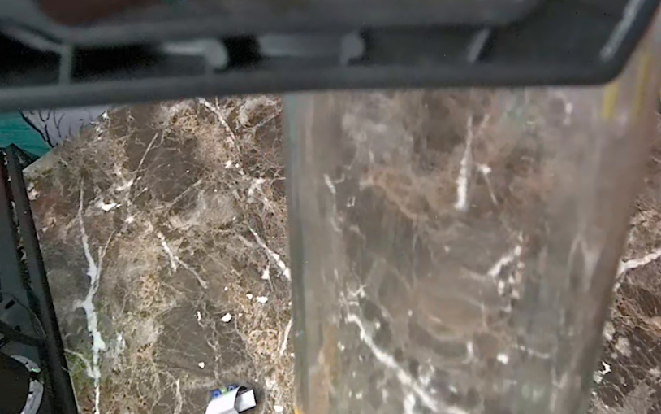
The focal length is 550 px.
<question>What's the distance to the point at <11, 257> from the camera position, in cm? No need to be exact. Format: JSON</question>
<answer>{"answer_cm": 54}</answer>
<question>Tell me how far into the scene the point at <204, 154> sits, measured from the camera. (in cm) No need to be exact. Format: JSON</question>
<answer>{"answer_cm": 53}</answer>
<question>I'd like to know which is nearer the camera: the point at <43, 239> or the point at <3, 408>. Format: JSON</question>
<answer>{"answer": "point at <3, 408>"}</answer>
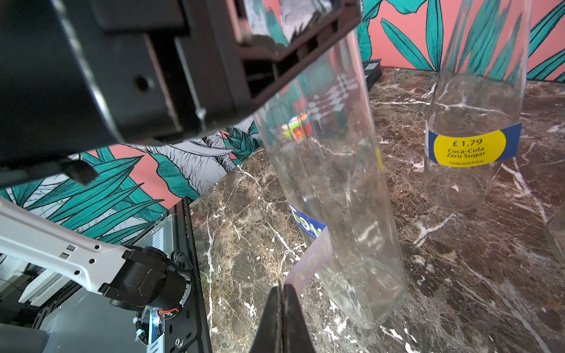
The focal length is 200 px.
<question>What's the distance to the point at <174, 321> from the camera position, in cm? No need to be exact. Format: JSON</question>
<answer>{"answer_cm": 37}</answer>
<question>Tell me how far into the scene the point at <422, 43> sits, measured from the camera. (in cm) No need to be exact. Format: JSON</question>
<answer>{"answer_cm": 49}</answer>
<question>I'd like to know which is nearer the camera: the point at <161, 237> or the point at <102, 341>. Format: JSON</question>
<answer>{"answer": "point at <102, 341>"}</answer>
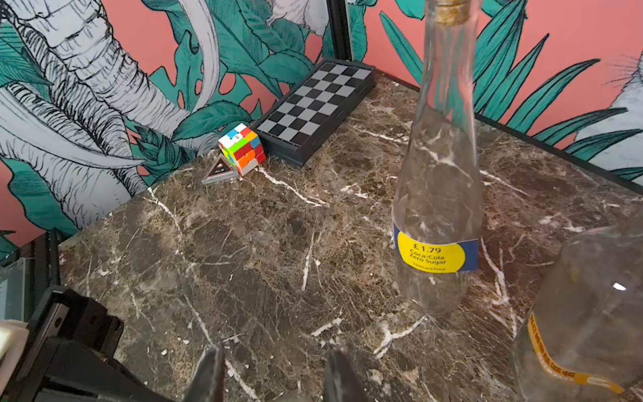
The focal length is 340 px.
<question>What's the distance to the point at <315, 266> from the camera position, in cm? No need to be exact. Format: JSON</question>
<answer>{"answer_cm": 47}</answer>
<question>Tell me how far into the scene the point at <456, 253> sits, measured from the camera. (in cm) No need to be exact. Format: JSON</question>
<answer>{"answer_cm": 31}</answer>
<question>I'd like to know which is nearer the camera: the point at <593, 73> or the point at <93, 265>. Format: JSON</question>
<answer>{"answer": "point at <593, 73>"}</answer>
